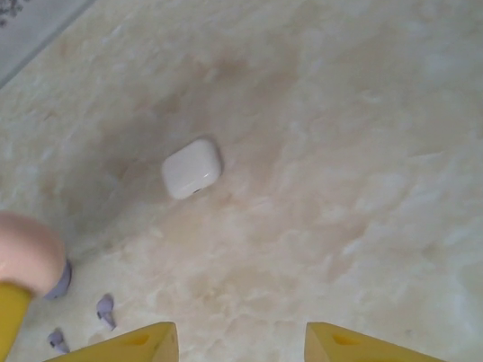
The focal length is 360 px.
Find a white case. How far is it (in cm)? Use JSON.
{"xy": [192, 168], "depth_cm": 32.4}
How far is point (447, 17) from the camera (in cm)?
26.1
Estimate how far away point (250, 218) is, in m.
0.31
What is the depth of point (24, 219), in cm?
14.1
